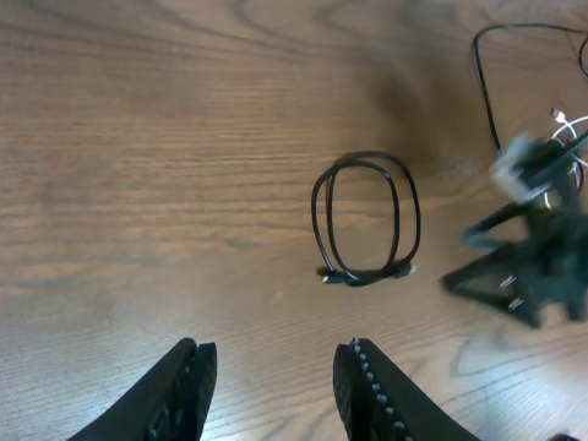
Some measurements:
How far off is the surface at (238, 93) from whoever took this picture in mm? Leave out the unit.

407

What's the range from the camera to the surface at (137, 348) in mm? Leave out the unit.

343

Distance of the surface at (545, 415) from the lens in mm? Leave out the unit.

617

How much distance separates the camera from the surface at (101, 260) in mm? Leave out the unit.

333

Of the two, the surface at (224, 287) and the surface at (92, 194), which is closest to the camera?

surface at (92, 194)

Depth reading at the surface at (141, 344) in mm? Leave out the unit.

345

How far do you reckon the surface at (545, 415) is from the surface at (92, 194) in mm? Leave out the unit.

702

